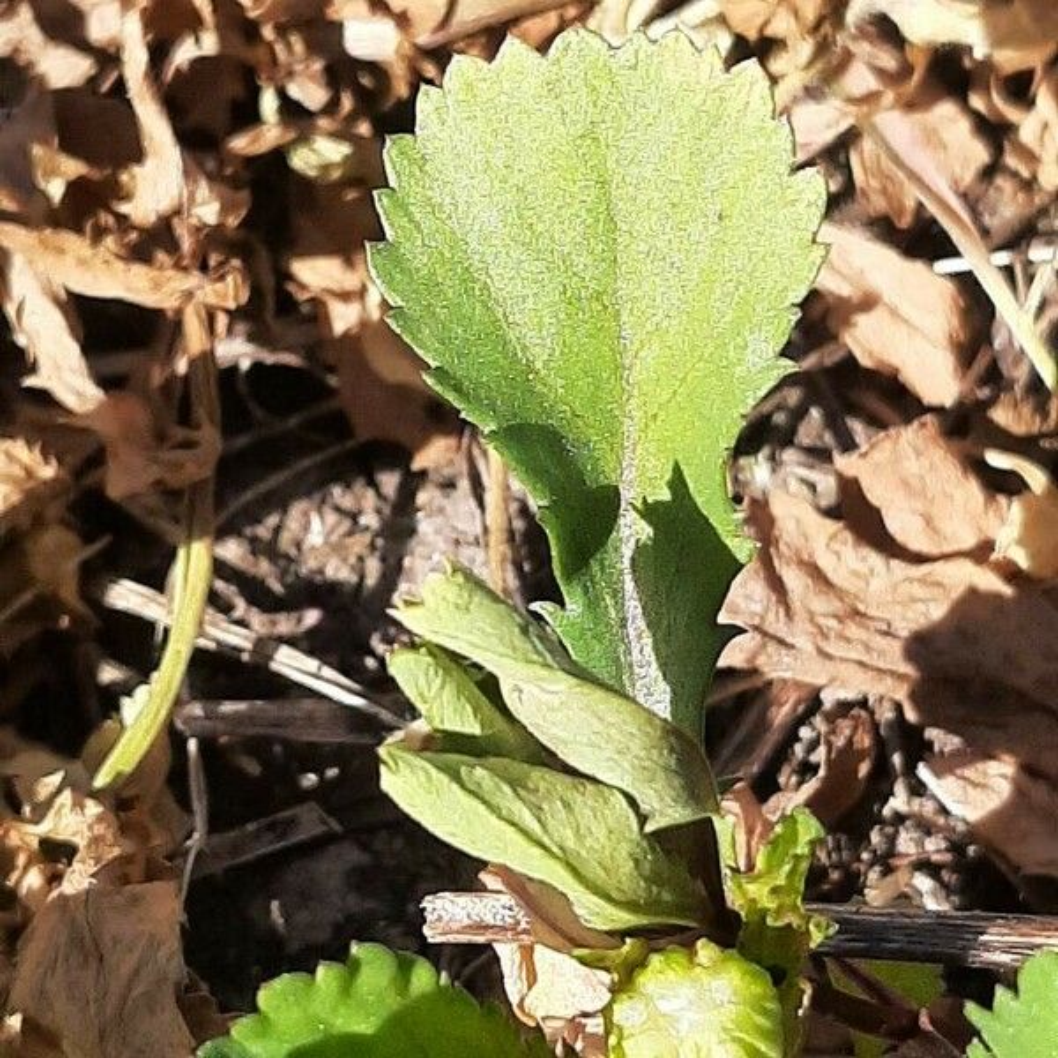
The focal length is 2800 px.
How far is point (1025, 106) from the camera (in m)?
0.234
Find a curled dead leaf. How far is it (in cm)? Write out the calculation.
Location: (152, 134)
Endpoints: (133, 7), (157, 221)
Span in the image = sqrt((157 - 133)^2 + (221 - 7)^2) = 215 px
Physical span ≈ 1.7 cm
Distance from the camera = focal length * physical span / span in the image = 2800 * 1.7 / 215 = 22.1 cm
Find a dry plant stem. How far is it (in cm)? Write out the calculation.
Location: (182, 570)
Endpoints: (122, 778), (203, 305)
Span in the image = sqrt((203 - 122)^2 + (778 - 305)^2) = 480 px
Physical span ≈ 3.8 cm
Distance from the camera = focal length * physical span / span in the image = 2800 * 3.8 / 480 = 22.2 cm
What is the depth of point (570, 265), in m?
0.179
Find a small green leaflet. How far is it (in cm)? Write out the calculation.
Location: (609, 316)
Endpoints: (572, 30), (662, 713)
Span in the image = sqrt((662 - 572)^2 + (713 - 30)^2) = 689 px
Physical span ≈ 4.4 cm
Distance from the camera = focal length * physical span / span in the image = 2800 * 4.4 / 689 = 17.9 cm
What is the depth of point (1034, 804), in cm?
21.2
